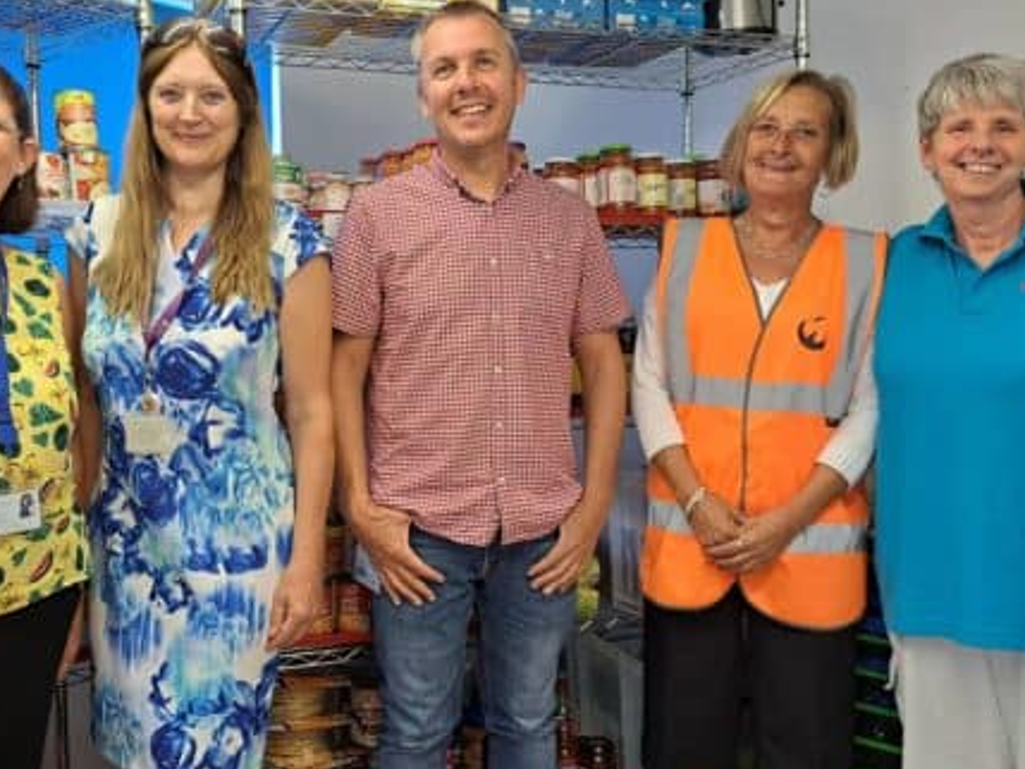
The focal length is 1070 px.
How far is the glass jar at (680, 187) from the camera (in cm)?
250.0
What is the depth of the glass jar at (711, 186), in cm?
252.0
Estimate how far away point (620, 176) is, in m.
2.436
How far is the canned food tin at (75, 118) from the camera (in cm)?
203.9
